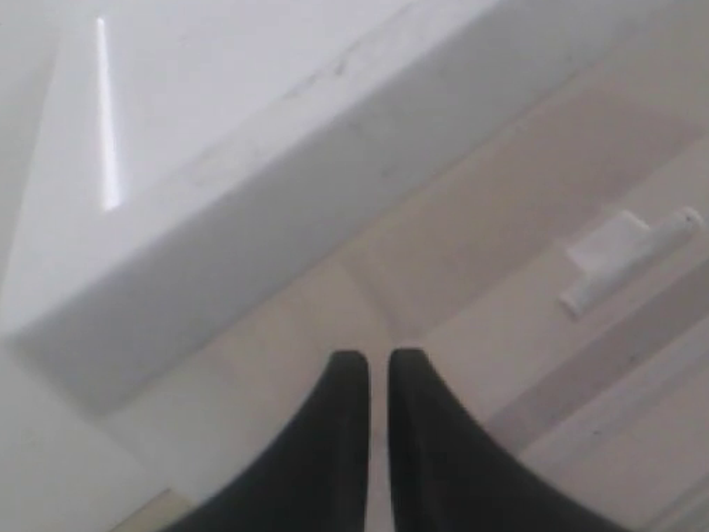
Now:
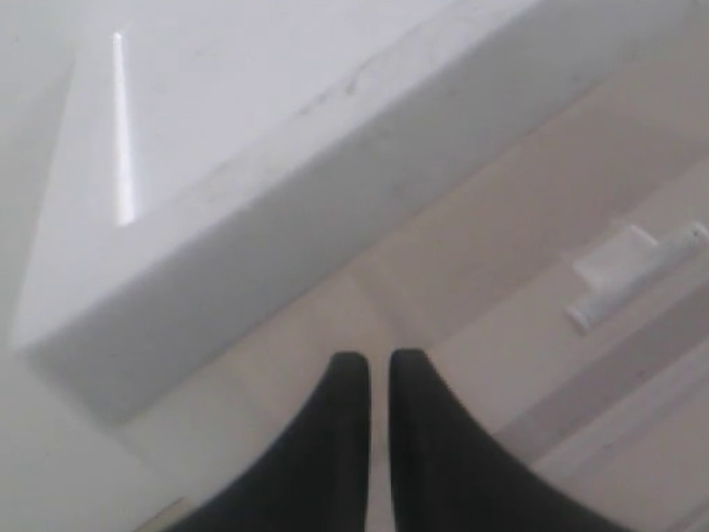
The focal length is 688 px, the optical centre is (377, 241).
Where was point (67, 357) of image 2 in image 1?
[52, 346]
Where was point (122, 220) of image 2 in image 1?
[107, 206]
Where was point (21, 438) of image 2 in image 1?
[10, 430]
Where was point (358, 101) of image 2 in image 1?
[347, 82]
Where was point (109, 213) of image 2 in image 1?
[94, 199]
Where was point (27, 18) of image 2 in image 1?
[9, 4]
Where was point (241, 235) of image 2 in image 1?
[229, 220]
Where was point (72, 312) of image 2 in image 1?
[56, 300]
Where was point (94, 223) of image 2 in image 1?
[78, 209]
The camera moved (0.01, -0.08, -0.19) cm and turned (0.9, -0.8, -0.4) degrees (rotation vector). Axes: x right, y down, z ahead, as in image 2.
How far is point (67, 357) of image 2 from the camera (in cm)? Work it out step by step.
Same point in image 1: (52, 346)
Lens distortion: small
Without the rotation = (52, 346) rotated by (-0.9, 0.8, 0.4) degrees = (62, 354)
Parallax in x = 62 - 67 = -5 px, too small to triangulate
Depth by eye ~ 10.3 cm
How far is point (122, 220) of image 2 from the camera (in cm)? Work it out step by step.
Same point in image 1: (107, 206)
Lens distortion: small
Without the rotation = (107, 206) rotated by (-0.9, 0.8, 0.4) degrees = (118, 215)
Parallax in y = 215 - 220 = -5 px, too small to triangulate
Depth by eye ~ 12.4 cm
